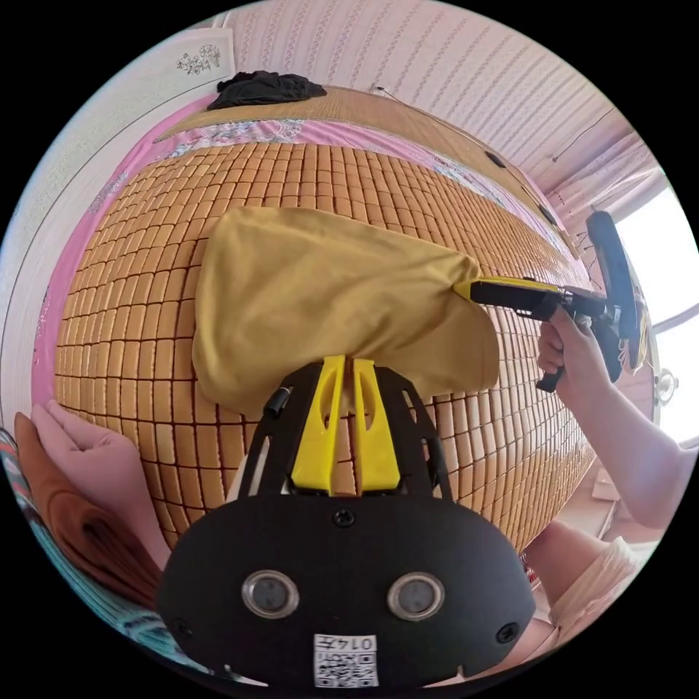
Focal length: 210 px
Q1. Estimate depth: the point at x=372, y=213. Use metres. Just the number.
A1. 0.281

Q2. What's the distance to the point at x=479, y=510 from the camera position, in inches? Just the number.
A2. 8.8

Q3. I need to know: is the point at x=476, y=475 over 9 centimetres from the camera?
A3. yep

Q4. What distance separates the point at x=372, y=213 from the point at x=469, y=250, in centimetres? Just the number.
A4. 20.0

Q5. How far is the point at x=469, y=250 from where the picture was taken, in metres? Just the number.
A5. 0.328

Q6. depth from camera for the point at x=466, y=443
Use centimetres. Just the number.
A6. 23.9

